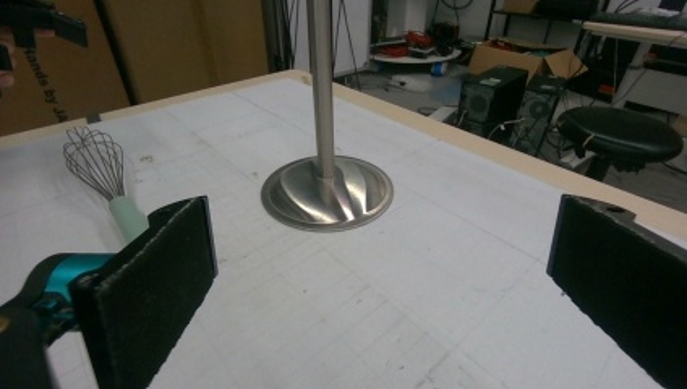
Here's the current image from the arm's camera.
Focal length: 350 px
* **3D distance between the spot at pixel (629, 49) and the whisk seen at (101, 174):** 236.9 centimeters
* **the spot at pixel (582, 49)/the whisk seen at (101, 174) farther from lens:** The spot at pixel (582, 49)
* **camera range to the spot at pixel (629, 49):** 181.3 centimeters
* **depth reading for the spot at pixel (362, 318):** 26.2 centimeters
